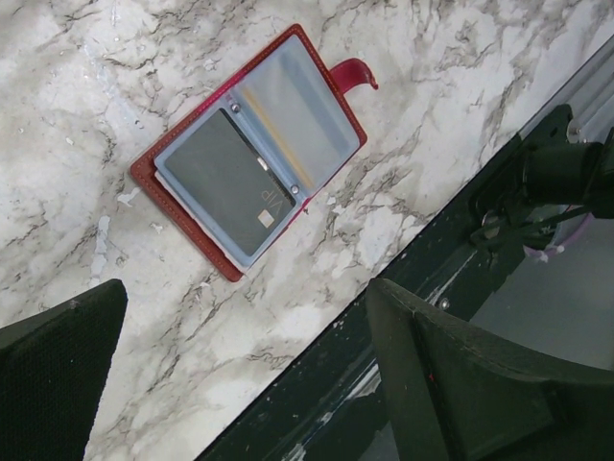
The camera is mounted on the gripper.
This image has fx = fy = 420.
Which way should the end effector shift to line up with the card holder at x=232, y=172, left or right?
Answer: Left
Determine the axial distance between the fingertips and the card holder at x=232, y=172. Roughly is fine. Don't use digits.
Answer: Twelve centimetres
